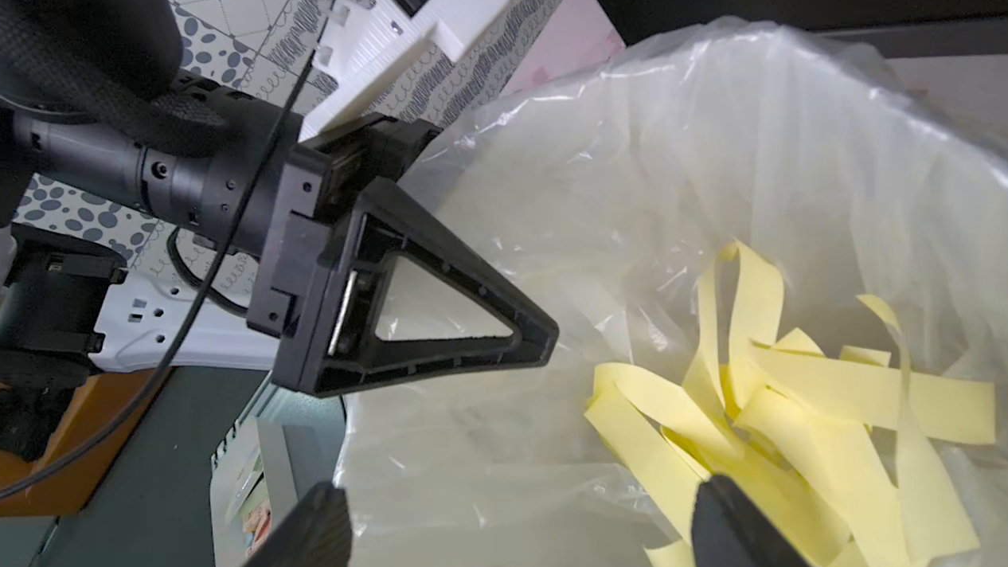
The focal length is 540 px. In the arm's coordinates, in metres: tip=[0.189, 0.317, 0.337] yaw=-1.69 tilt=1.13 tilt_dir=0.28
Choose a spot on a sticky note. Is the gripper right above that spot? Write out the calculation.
Sticky note: pixel (673, 561)
Spot straight below the gripper: (777, 529)
Gap right in the picture ≈ -0.038 m
Gap up in the picture ≈ -0.011 m
Picture right, in the arm's axes = (cos(yaw), sin(yaw)) = (cos(-1.69), sin(-1.69)) = (-0.119, -0.993)
Picture up, in the arm's axes = (-sin(yaw), cos(yaw)) = (0.993, -0.119)
Move = gap right × picture right + gap up × picture up = -0.038 × (-0.119, -0.993) + (-0.011) × (0.993, -0.119) = (-0.006, 0.039) m
Goal = tip + move = (0.189, 0.317) + (-0.006, 0.039) = (0.183, 0.356) m
Distance to move = √((-0.006)² + 0.039²) = 0.039 m
Lined up (within 0.02 m)? 0.039 ≥ 0.02, so no
